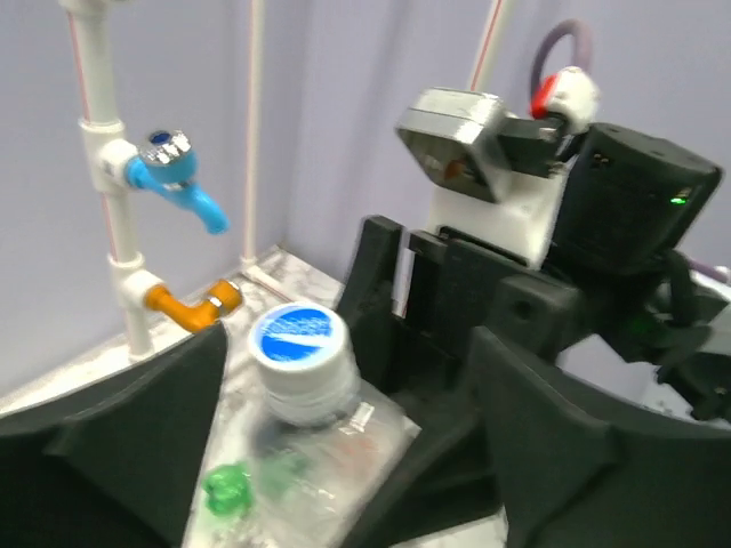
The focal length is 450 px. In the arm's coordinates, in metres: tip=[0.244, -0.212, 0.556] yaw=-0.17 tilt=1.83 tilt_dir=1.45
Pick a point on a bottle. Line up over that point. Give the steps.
Bottle: pixel (328, 438)
Going straight down, the gripper lands at: (349, 336)
Offset right in the picture ~ 0.000 m
Offset up in the picture ~ -0.016 m
Picture right, in the arm's axes = (cos(yaw), sin(yaw)) = (cos(-0.17), sin(-0.17)) = (0.986, -0.169)
Picture up, in the arm's axes = (-sin(yaw), cos(yaw)) = (0.169, 0.986)
Move = offset right * picture right + offset up * picture up = 0.000 * (0.986, -0.169) + (-0.016) * (0.169, 0.986) = (-0.003, -0.016) m
Goal = tip + move = (0.244, -0.212) + (-0.003, -0.016) = (0.241, -0.228) m
Distance to move = sqrt((-0.003)**2 + (-0.016)**2) = 0.016 m
Lined up before the move (within 0.02 m)? 0.016 < 0.02, so yes
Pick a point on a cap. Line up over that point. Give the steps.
Cap: pixel (300, 351)
Going straight down, the gripper lands at: (349, 336)
Offset right in the picture ~ -0.014 m
Offset up in the picture ~ -0.012 m
Picture right, in the arm's axes = (cos(yaw), sin(yaw)) = (cos(-0.17), sin(-0.17)) = (0.986, -0.169)
Picture up, in the arm's axes = (-sin(yaw), cos(yaw)) = (0.169, 0.986)
Move = offset right * picture right + offset up * picture up = -0.014 * (0.986, -0.169) + (-0.012) * (0.169, 0.986) = (-0.016, -0.009) m
Goal = tip + move = (0.244, -0.212) + (-0.016, -0.009) = (0.228, -0.221) m
Distance to move = sqrt((-0.016)**2 + (-0.009)**2) = 0.018 m
Lined up before the move (within 0.02 m)? 0.018 < 0.02, so yes
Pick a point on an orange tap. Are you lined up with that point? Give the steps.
Orange tap: pixel (224, 297)
Going straight down, the gripper lands at: (349, 336)
Offset right in the picture ~ -0.111 m
Offset up in the picture ~ 0.277 m
Picture right, in the arm's axes = (cos(yaw), sin(yaw)) = (cos(-0.17), sin(-0.17)) = (0.986, -0.169)
Picture up, in the arm's axes = (-sin(yaw), cos(yaw)) = (0.169, 0.986)
Move = offset right * picture right + offset up * picture up = -0.111 * (0.986, -0.169) + 0.277 * (0.169, 0.986) = (-0.063, 0.292) m
Goal = tip + move = (0.244, -0.212) + (-0.063, 0.292) = (0.181, 0.080) m
Distance to move = sqrt((-0.063)**2 + 0.292**2) = 0.299 m
Lined up (within 0.02 m)? 0.299 >= 0.02, so no
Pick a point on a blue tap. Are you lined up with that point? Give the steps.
Blue tap: pixel (163, 168)
Going straight down, the gripper lands at: (349, 336)
Offset right in the picture ~ -0.140 m
Offset up in the picture ~ 0.210 m
Picture right, in the arm's axes = (cos(yaw), sin(yaw)) = (cos(-0.17), sin(-0.17)) = (0.986, -0.169)
Picture up, in the arm's axes = (-sin(yaw), cos(yaw)) = (0.169, 0.986)
Move = offset right * picture right + offset up * picture up = -0.140 * (0.986, -0.169) + 0.210 * (0.169, 0.986) = (-0.103, 0.231) m
Goal = tip + move = (0.244, -0.212) + (-0.103, 0.231) = (0.141, 0.019) m
Distance to move = sqrt((-0.103)**2 + 0.231**2) = 0.253 m
Lined up (within 0.02 m)? 0.253 >= 0.02, so no
